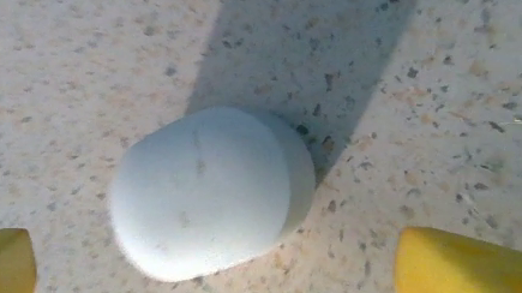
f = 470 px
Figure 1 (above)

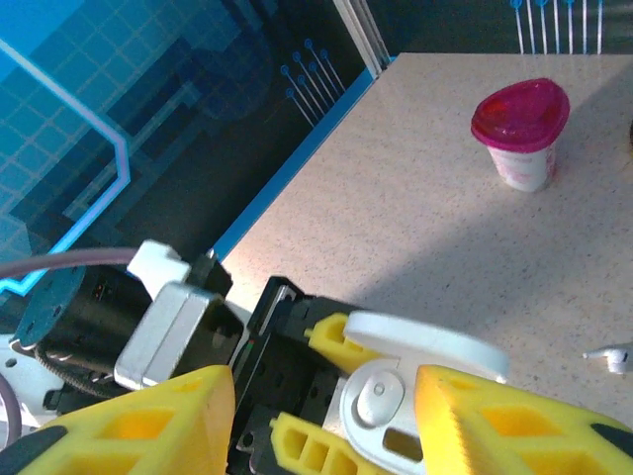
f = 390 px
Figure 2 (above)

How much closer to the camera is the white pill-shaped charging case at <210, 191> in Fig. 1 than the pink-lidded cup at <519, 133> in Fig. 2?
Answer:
28.6 cm
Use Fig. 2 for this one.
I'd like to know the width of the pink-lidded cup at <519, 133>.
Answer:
9.4 cm
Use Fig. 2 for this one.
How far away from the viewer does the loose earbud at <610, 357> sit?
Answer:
33.8 cm
